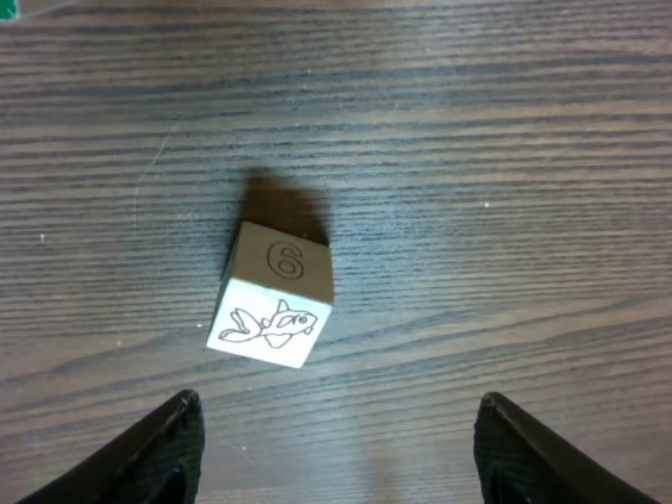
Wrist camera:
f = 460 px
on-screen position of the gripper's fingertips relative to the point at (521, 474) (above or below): above
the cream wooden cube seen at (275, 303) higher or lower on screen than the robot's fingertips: higher
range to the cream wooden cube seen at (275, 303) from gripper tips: 4.3 centimetres
